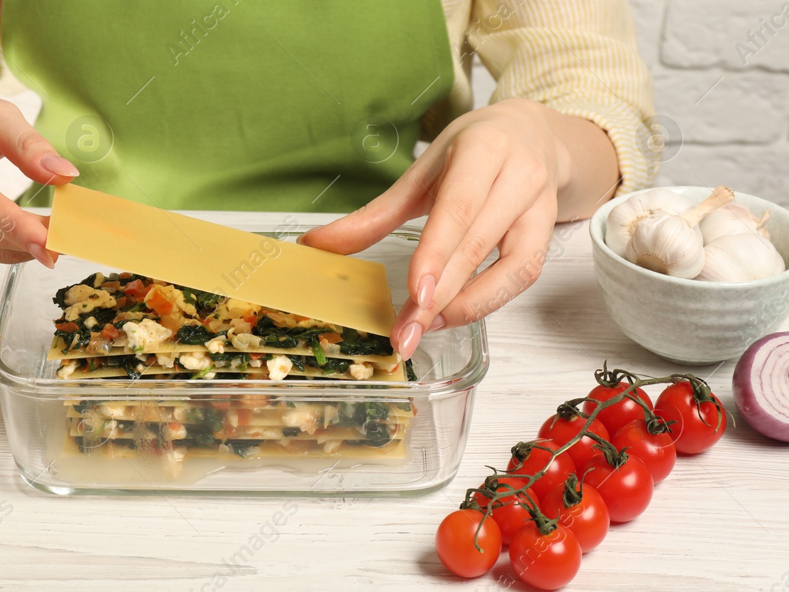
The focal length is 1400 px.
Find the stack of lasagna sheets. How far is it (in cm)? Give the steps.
Position in the image: (222, 352)
Opposite edges: (55, 345), (410, 410)
Size in the image = sqrt((410 - 55)^2 + (410 - 345)^2) = 361 px
Real size ≈ 16.8 cm
Depth = focal length * real size / size in the image = 1400 * 16.8 / 361 = 65.2 cm
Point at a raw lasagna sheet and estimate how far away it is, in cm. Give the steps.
Position in the image: (228, 348)
Opposite edges: (50, 348), (395, 355)
Size in the image = sqrt((395 - 50)^2 + (355 - 348)^2) = 345 px
Real size ≈ 16.3 cm
Depth = focal length * real size / size in the image = 1400 * 16.3 / 345 = 66.1 cm
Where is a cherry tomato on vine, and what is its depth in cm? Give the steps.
Position in the image: (571, 432)
Opposite edges: (541, 425), (609, 439)
Size in the image = sqrt((609 - 541)^2 + (439 - 425)^2) = 69 px
Real size ≈ 3.3 cm
Depth = focal length * real size / size in the image = 1400 * 3.3 / 69 = 67.0 cm
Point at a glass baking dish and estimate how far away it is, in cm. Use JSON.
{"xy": [306, 471], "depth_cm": 65.4}
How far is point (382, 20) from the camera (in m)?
0.945
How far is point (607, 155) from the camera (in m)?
0.881
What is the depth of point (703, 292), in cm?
70.4
